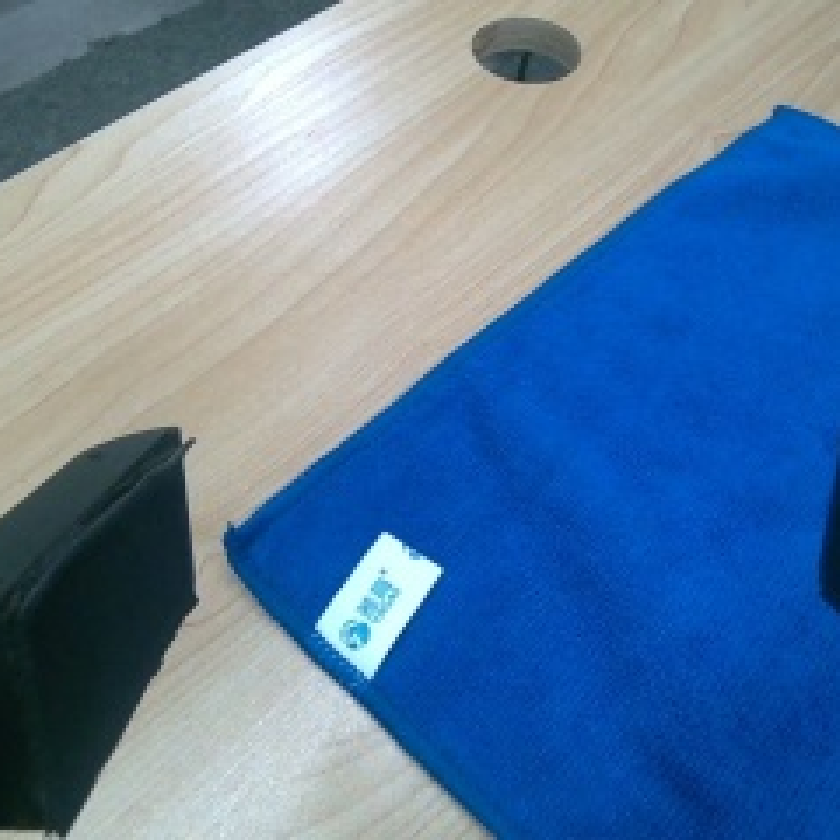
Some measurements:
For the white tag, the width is 0.8 inches.
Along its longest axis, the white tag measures 1.3 inches.
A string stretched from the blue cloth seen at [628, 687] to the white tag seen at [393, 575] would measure 2.7 inches.
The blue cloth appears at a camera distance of 7.8 inches.
